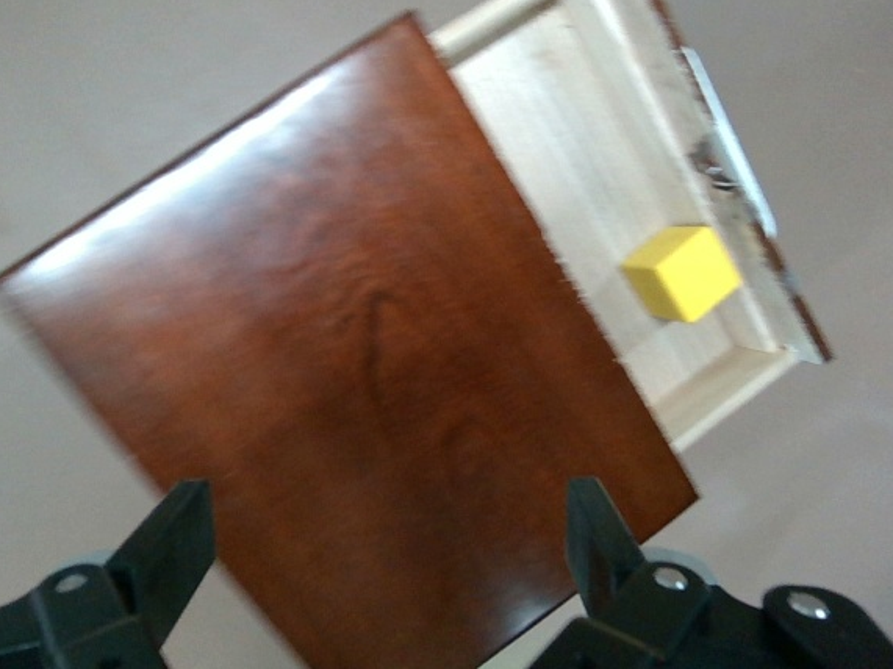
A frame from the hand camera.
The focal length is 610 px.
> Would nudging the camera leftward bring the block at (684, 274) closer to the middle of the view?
no
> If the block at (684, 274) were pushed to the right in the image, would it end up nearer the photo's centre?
no
